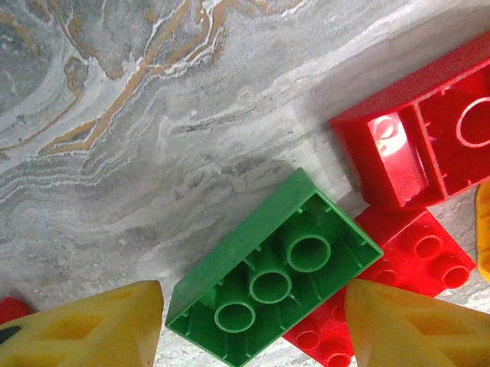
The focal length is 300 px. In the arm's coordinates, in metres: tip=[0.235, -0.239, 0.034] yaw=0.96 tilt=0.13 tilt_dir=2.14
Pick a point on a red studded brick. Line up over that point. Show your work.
Red studded brick: pixel (398, 264)
Spot straight below the gripper: (252, 293)
Gap right in the image: about 0.050 m
Gap up in the image: about 0.004 m
Image right, in the arm's axes = (cos(yaw), sin(yaw)) = (cos(0.96), sin(0.96)) = (0.574, 0.819)
Image up, in the arm's axes = (-sin(yaw), cos(yaw)) = (-0.819, 0.574)
Move = gap right * image right + gap up * image up = 0.050 * (0.574, 0.819) + 0.004 * (-0.819, 0.574) = (0.025, 0.043) m
Goal = tip + move = (0.235, -0.239) + (0.025, 0.043) = (0.260, -0.196) m
Length of the move = sqrt(0.025^2 + 0.043^2) = 0.050 m
Lined up before the move (within 0.02 m)? 0.050 >= 0.02, so no
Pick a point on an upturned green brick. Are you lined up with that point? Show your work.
Upturned green brick: pixel (272, 278)
Spot straight below the gripper: (252, 293)
Gap right in the image: about 0.007 m
Gap up in the image: about 0.002 m
Image right, in the arm's axes = (cos(yaw), sin(yaw)) = (cos(0.96), sin(0.96)) = (0.574, 0.819)
Image up, in the arm's axes = (-sin(yaw), cos(yaw)) = (-0.819, 0.574)
Move = gap right * image right + gap up * image up = 0.007 * (0.574, 0.819) + 0.002 * (-0.819, 0.574) = (0.002, 0.007) m
Goal = tip + move = (0.235, -0.239) + (0.002, 0.007) = (0.237, -0.232) m
Length of the move = sqrt(0.002^2 + 0.007^2) = 0.007 m
Lined up (within 0.02 m)? 0.007 < 0.02, so yes
